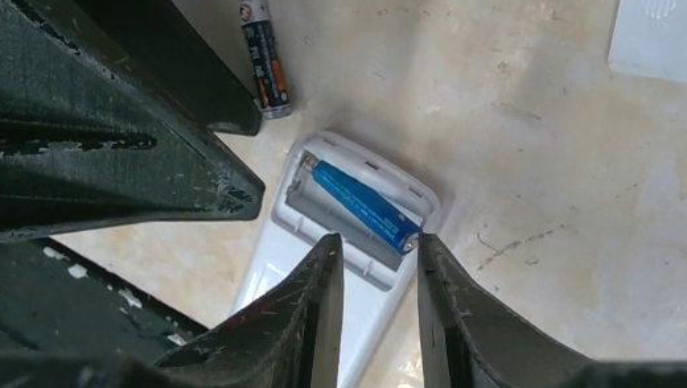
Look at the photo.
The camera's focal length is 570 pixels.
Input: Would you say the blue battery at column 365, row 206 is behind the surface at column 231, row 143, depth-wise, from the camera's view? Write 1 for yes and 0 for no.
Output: 0
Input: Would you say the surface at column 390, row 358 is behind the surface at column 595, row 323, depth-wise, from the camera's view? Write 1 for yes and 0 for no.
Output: 1
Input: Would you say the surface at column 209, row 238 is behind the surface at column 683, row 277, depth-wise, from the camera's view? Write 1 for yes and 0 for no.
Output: 1
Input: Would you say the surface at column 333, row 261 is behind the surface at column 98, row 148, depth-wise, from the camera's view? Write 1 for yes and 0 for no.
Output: 0
